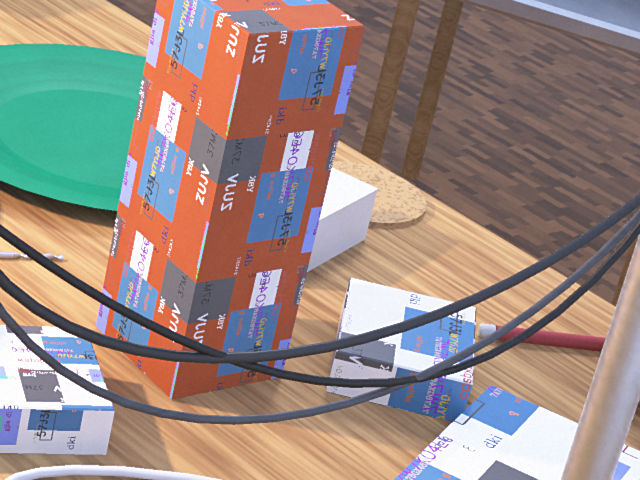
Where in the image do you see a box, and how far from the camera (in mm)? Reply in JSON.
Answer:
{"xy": [227, 179], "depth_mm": 972}

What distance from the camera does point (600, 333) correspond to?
119.5cm

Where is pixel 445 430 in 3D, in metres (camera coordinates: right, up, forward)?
(0.066, -0.100, 1.039)

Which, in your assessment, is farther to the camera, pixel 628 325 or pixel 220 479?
pixel 220 479

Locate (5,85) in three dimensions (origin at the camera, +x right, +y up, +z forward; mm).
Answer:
(-207, 102, 1311)

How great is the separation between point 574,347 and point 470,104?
227.2 cm

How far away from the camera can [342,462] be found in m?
1.01

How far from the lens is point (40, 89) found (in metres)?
1.32

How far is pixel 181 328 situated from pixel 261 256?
55 mm

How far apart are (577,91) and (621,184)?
38.2 cm

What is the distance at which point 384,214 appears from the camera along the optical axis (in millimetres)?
1268

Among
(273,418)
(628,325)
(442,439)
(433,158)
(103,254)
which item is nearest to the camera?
(273,418)

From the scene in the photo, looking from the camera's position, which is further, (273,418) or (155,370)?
(155,370)

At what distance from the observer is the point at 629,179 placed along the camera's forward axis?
10.736 ft

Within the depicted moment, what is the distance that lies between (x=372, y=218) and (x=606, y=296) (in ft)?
5.43

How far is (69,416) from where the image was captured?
3.118 ft

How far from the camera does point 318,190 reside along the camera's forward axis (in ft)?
3.33

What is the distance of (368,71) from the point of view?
345.1 centimetres
